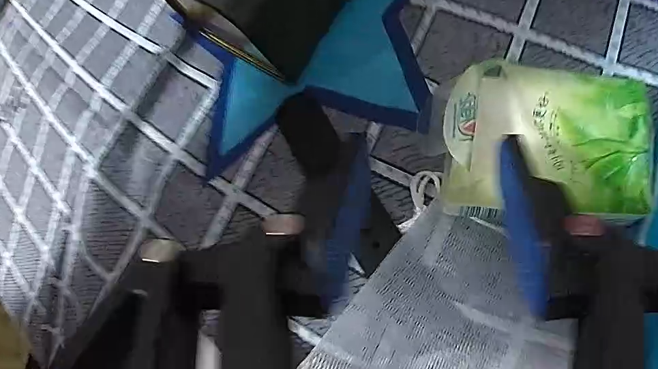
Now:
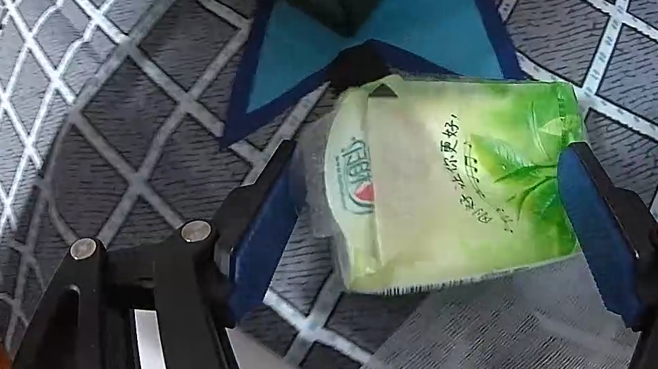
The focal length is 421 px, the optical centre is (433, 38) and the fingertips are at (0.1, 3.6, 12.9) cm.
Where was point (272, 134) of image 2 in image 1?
[238, 170]
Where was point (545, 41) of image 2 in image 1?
[451, 67]
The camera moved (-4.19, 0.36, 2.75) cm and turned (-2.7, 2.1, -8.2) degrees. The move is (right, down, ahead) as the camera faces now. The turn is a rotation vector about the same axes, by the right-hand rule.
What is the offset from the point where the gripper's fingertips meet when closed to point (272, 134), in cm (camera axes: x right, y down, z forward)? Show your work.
Match in image 1: (238, 170)
Lens distortion: too large to triangulate
Estimated depth ≈ 13.5 cm
Right of the camera ≈ -5.6 cm
Down from the camera ≈ 3.3 cm
From the fingertips = (right, down, depth) - fingertips = (-5.6, 3.3, 13.5) - (0.1, 3.6, 12.9) = (-5.7, -0.3, 0.6) cm
Would the fingertips close on that exact spot? no
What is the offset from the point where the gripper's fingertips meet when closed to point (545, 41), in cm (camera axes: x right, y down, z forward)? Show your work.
Match in image 1: (451, 67)
Lens distortion: small
Corrected for the turn = (451, 67) rotated by (2.7, -2.1, 8.2) degrees = (433, 48)
Parallax in x = 433 - 545 = -112 px
Pixels from centre = 433 - 433 = 0 px
Depth = (focal length · move right - pixels from centre · move ahead) / parallax = (421 · (-4.19) - 0 · 2.75) / (-112) = (-1763.99 - 0) / (-112) = -1763.99 / (-112) = 15.7 cm
Right of the camera = (x - centre x) · depth / focal length = (545 - 433) · 15.7 / 421 = 4.2 cm
Down from the camera = (y - centre y) · depth / focal length = (41 - 38) · 15.7 / 421 = 0.1 cm
From the fingertips = (right, down, depth) - fingertips = (4.2, 0.1, 15.7) - (0.1, 3.6, 12.9) = (4.1, -3.5, 2.8) cm
Would the fingertips close on that exact spot? no
